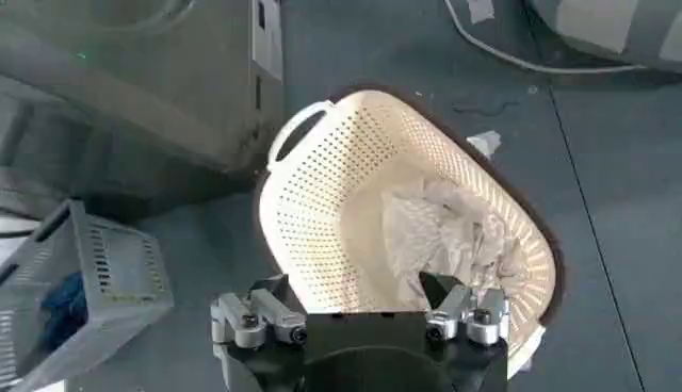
Prompt: How far does the camera sit from pixel (585,68)? Use a full sentence.
Response: From where the picture was taken, pixel (585,68) is about 59.3 centimeters away.

Prompt: How far does the camera sit from pixel (357,214)? Use a full sentence.
Response: From where the picture was taken, pixel (357,214) is about 62.7 centimeters away.

Prompt: How far does the camera sit from pixel (432,101)? Use a full sentence.
Response: From where the picture was taken, pixel (432,101) is about 69.2 centimeters away.

Prompt: how far pixel (357,214) from pixel (585,68)
Use a full sentence.
Response: The distance separating pixel (357,214) and pixel (585,68) is roughly 46.1 centimeters.

